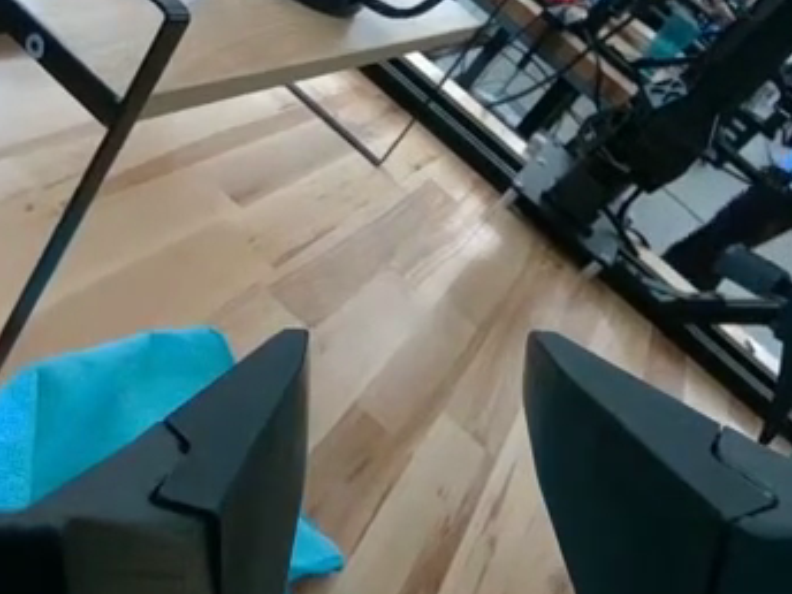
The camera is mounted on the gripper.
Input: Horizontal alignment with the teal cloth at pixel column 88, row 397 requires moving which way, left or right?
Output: left
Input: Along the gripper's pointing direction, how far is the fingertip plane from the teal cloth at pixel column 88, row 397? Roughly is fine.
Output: 6 inches
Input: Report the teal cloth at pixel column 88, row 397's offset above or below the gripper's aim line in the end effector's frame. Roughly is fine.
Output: down by 4 inches
